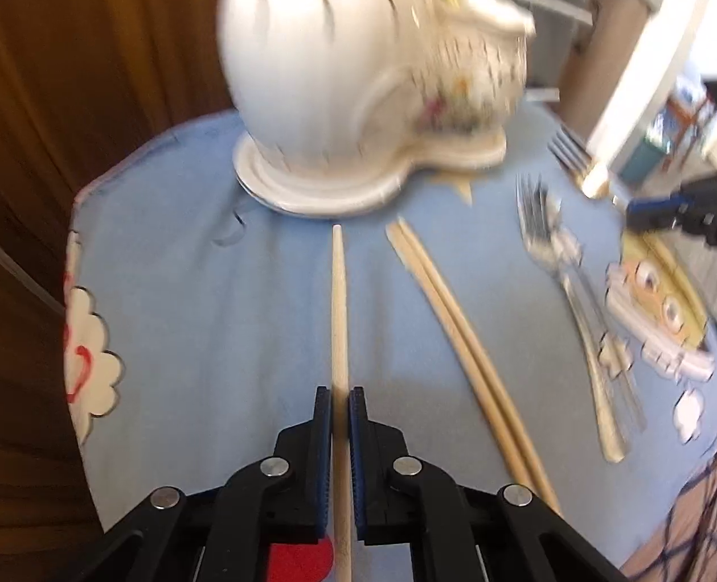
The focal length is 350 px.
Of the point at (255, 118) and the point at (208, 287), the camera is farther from the point at (208, 287).
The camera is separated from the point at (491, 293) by 179mm.
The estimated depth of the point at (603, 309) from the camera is 184mm.
